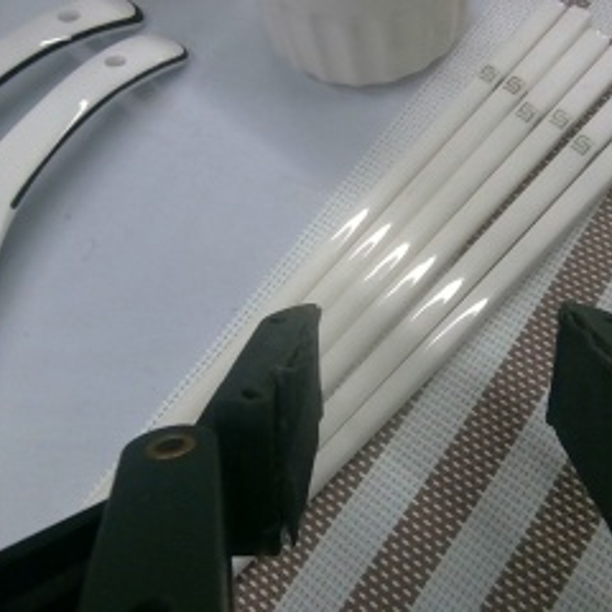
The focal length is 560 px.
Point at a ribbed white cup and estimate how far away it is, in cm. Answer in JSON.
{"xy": [355, 42], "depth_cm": 13.9}
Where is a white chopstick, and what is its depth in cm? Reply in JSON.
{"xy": [396, 378], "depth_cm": 12.6}
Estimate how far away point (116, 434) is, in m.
0.127
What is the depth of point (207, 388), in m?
0.127
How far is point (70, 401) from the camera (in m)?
0.131
